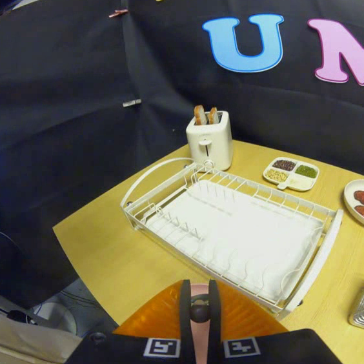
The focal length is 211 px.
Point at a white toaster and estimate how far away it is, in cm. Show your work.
Position in the image: (210, 140)
Edges: (188, 144), (231, 138)
Apparent size = √((231 - 188)² + (144 - 138)²) = 43 px
Physical size ≈ 12.5 cm
Depth = focal length · physical size / apparent size = 211 · 12.5 / 43 = 61.3 cm
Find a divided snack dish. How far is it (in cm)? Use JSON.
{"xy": [291, 173], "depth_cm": 58.4}
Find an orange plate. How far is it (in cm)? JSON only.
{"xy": [152, 317], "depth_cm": 8.8}
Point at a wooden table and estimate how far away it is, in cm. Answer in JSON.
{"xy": [101, 250], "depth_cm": 44.5}
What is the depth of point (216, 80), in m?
0.725
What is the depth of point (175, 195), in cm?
58.0
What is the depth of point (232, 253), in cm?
39.7
